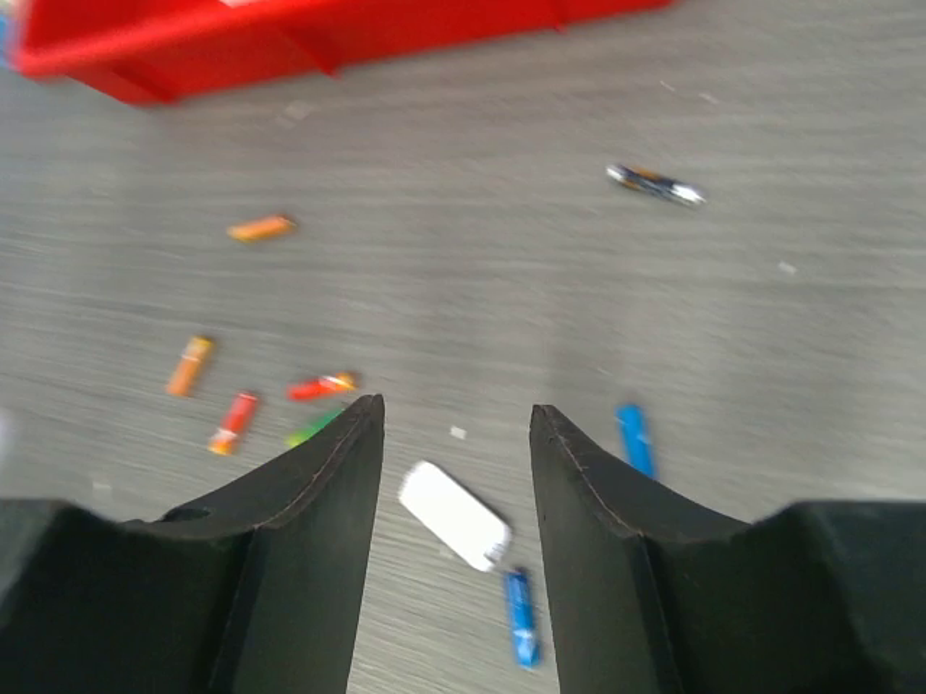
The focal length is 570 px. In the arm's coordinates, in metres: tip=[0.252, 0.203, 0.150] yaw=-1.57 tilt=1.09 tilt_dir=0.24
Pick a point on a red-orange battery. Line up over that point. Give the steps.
Red-orange battery: at (223, 441)
Where the gripper would land: (572, 428)
Error right in the picture ~ -0.213 m
Error up in the picture ~ -0.008 m
Picture right, in the arm's axes = (cos(yaw), sin(yaw)) = (cos(-1.57), sin(-1.57)) = (0.001, -1.000)
Picture up, in the arm's axes = (-sin(yaw), cos(yaw)) = (1.000, 0.001)
Move = error right * picture right + error up * picture up = -0.213 * (0.001, -1.000) + (-0.008) * (1.000, 0.001) = (-0.008, 0.213) m
Goal = tip + move = (0.252, 0.203) + (-0.008, 0.213) = (0.244, 0.416) m
Length of the move = sqrt((-0.008)**2 + 0.213**2) = 0.213 m
Lined up to begin with (within 0.02 m)? 0.213 >= 0.02, so no
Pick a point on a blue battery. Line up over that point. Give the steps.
Blue battery: at (525, 642)
Where the gripper would land: (572, 428)
Error right in the picture ~ -0.022 m
Error up in the picture ~ -0.097 m
Picture right, in the arm's axes = (cos(yaw), sin(yaw)) = (cos(-1.57), sin(-1.57)) = (0.001, -1.000)
Picture up, in the arm's axes = (-sin(yaw), cos(yaw)) = (1.000, 0.001)
Move = error right * picture right + error up * picture up = -0.022 * (0.001, -1.000) + (-0.097) * (1.000, 0.001) = (-0.097, 0.022) m
Goal = tip + move = (0.252, 0.203) + (-0.097, 0.022) = (0.155, 0.225) m
Length of the move = sqrt((-0.097)**2 + 0.022**2) = 0.099 m
Lined up to begin with (within 0.02 m)? 0.099 >= 0.02, so no
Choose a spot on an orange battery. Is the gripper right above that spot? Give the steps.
Orange battery: at (197, 350)
Where the gripper would land: (572, 428)
Error right in the picture ~ -0.240 m
Error up in the picture ~ 0.050 m
Picture right, in the arm's axes = (cos(yaw), sin(yaw)) = (cos(-1.57), sin(-1.57)) = (0.001, -1.000)
Picture up, in the arm's axes = (-sin(yaw), cos(yaw)) = (1.000, 0.001)
Move = error right * picture right + error up * picture up = -0.240 * (0.001, -1.000) + 0.050 * (1.000, 0.001) = (0.050, 0.240) m
Goal = tip + move = (0.252, 0.203) + (0.050, 0.240) = (0.302, 0.443) m
Length of the move = sqrt(0.050**2 + 0.240**2) = 0.245 m
Lined up (within 0.02 m)? 0.245 >= 0.02, so no
